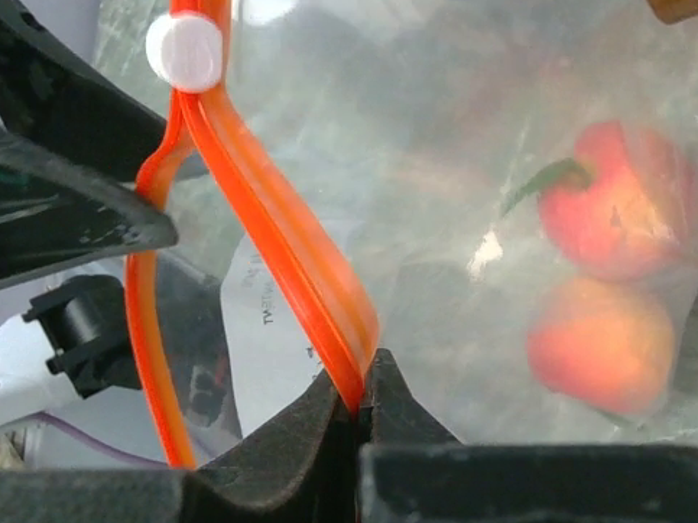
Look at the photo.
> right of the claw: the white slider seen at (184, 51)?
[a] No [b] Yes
a
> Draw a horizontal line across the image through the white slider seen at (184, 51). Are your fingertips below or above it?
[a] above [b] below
b
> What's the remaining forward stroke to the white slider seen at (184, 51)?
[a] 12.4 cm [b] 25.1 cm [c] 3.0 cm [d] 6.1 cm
c
